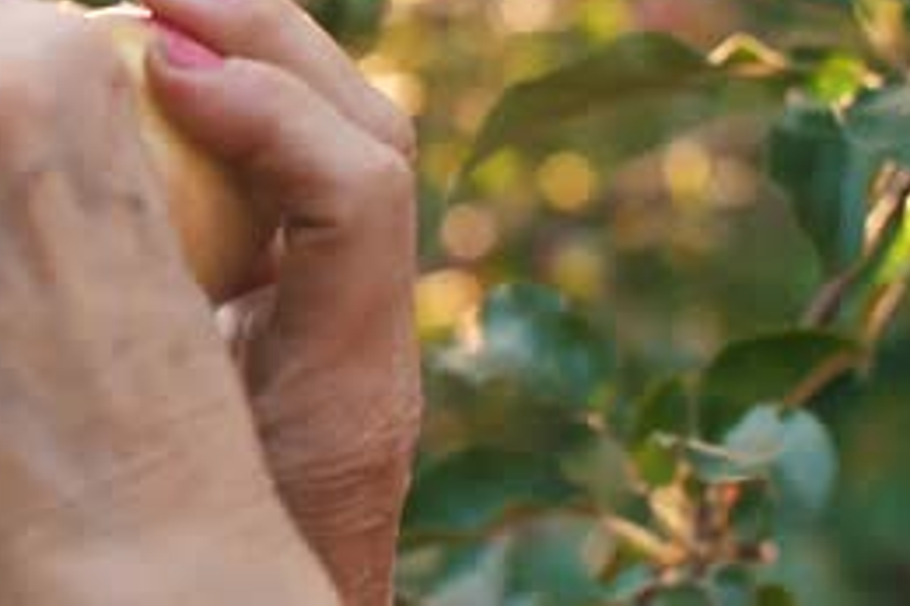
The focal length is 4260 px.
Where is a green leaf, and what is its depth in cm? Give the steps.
Pixel: (610, 92)
Opposite edges: (474, 138), (771, 85)
Apparent size = √((771 - 474)² + (138 - 85)²) = 302 px
Actual size ≈ 8.0 cm
Distance = focal length · actual size / apparent size = 4260 · 8.0 / 302 = 112.8 cm
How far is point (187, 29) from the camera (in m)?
0.889
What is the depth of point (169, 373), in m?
0.792
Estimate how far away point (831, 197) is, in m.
1.067
